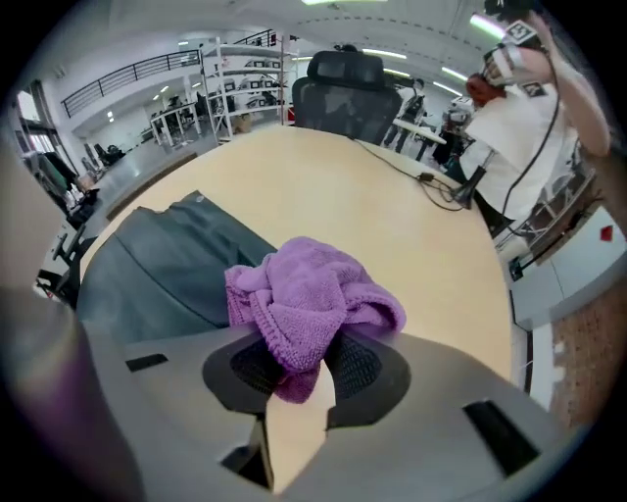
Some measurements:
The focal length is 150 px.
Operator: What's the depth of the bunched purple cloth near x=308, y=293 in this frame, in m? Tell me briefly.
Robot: 0.089 meters, roughly.
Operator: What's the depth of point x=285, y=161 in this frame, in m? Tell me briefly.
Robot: 0.379 meters, roughly.
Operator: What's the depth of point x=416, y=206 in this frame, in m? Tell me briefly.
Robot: 0.299 meters, roughly.
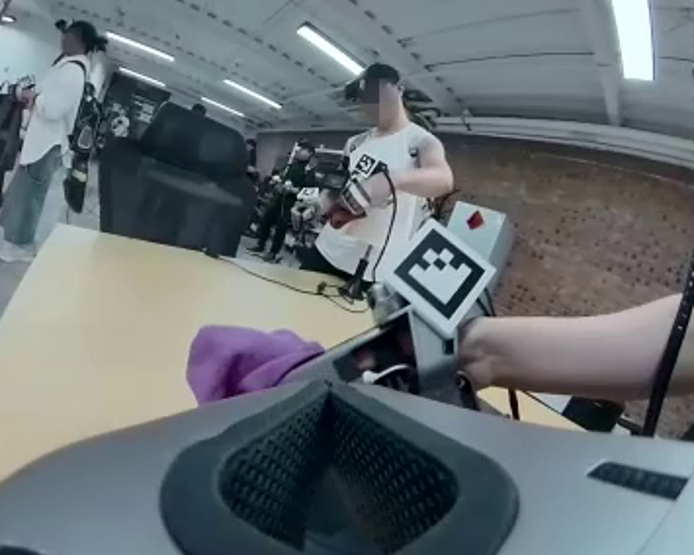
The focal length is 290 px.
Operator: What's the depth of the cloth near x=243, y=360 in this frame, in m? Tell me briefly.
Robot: 0.213 meters, roughly.
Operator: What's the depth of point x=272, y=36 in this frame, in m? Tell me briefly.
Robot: 2.973 meters, roughly.
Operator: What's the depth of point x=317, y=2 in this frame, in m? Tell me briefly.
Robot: 1.924 meters, roughly.
